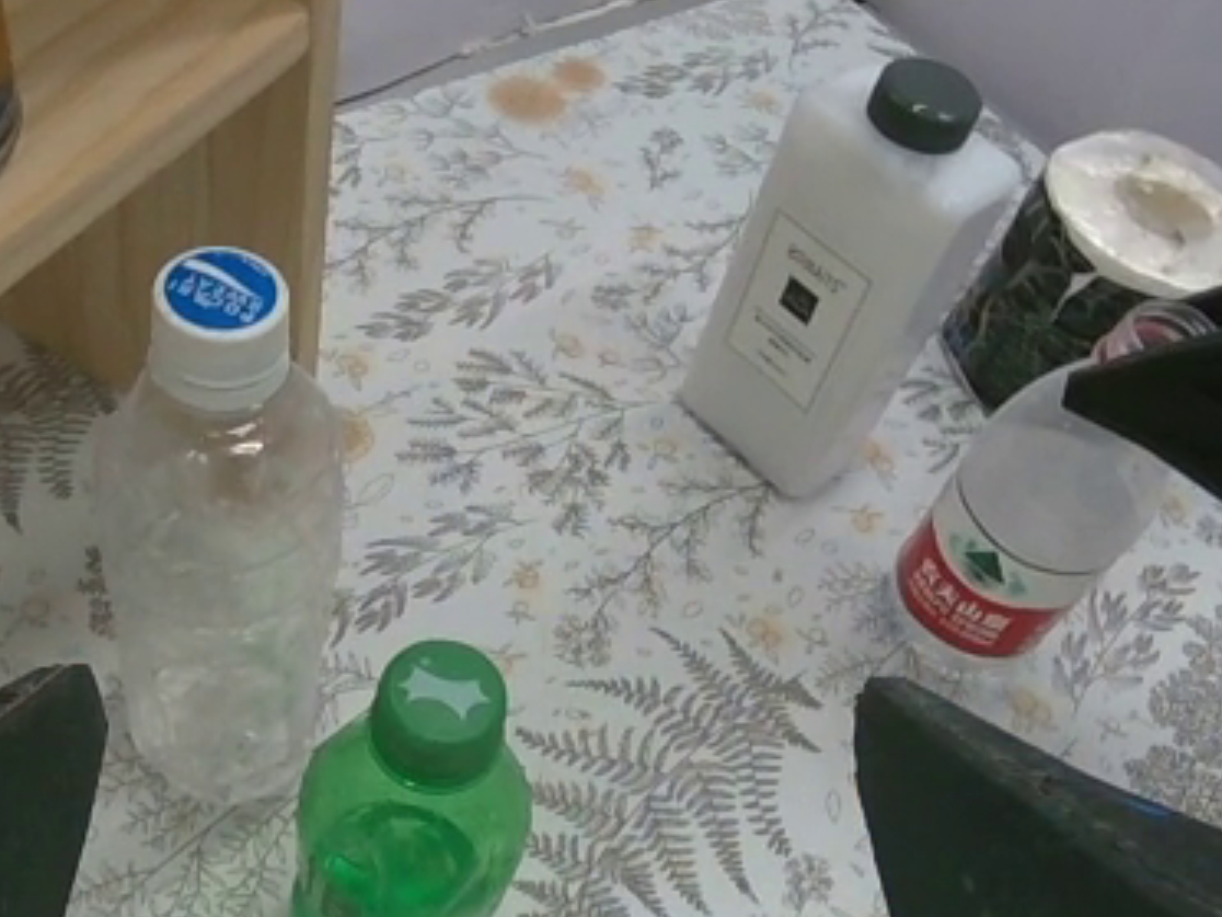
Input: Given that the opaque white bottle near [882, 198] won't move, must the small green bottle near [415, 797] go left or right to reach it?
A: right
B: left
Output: A
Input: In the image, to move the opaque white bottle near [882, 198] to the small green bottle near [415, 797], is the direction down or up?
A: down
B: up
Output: A
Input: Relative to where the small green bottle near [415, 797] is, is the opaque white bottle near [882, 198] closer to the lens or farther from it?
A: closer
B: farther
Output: B
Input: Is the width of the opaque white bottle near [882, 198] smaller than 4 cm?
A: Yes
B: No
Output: B
